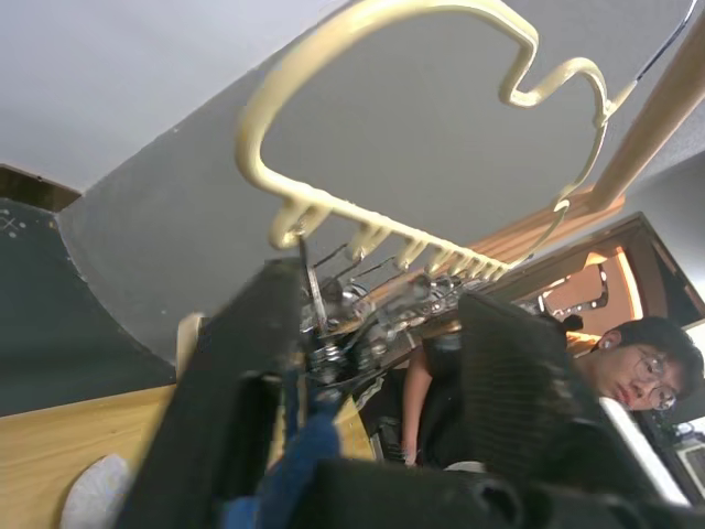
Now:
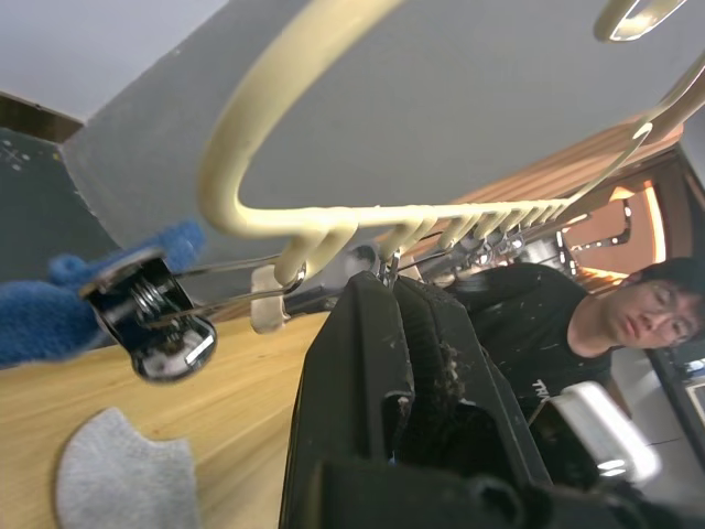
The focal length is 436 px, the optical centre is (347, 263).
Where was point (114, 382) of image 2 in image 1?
[114, 430]
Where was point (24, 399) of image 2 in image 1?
[33, 442]
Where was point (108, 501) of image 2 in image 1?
out of view
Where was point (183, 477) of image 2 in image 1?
hidden
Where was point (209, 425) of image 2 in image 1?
hidden
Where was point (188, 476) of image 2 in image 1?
hidden
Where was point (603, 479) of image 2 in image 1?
hidden
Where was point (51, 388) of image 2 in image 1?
[58, 433]
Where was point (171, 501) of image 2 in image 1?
out of view
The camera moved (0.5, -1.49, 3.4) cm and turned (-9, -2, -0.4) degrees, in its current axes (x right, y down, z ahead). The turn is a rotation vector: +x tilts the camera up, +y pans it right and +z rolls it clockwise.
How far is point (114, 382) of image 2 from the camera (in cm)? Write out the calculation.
Same point in image 1: (114, 430)
Lens distortion: small
With the camera's turn undone = (114, 430) rotated by (9, 2, 0.4) degrees = (142, 352)
Disparity in y = 352 - 382 = -30 px
Pixels from centre = 352 - 263 = 89 px
Depth = (focal length · move down - pixels from centre · move ahead) / disparity = (436 · (-1.49) - 89 · 3.4) / (-30) = (-649.64 - 302.6) / (-30) = -952.24 / (-30) = 31.7 cm
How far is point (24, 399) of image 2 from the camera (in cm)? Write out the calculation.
Same point in image 1: (33, 442)
Lens distortion: small
With the camera's turn undone = (33, 442) rotated by (9, 2, 0.4) degrees = (69, 361)
Disparity in x = 69 - 24 = 45 px
Pixels from centre = 69 - 347 = -278 px
Depth = (focal length · move right - pixels from centre · move ahead) / disparity = (436 · 0.5 - (-278) · 3.4) / 45 = (218 - (-945.2)) / 45 = 1163.2 / 45 = 25.8 cm
